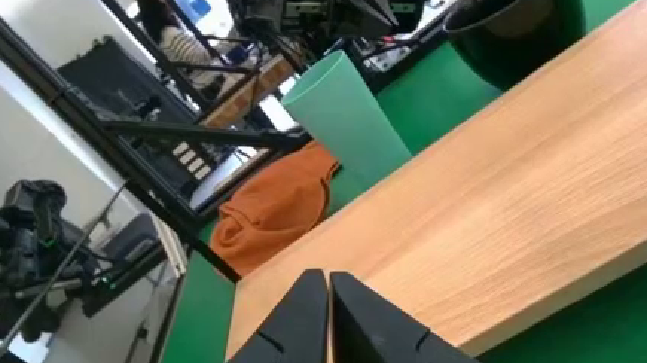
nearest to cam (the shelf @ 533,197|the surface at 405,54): The shelf @ 533,197.
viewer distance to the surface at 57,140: 332.7 cm.
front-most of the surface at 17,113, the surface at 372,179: The surface at 372,179.
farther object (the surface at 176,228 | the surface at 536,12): The surface at 176,228.
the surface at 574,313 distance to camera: 25.4 cm.
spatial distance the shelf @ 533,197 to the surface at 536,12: 19.0 cm.
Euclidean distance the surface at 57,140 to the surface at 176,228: 312.2 cm.
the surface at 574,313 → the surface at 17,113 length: 378.6 cm.
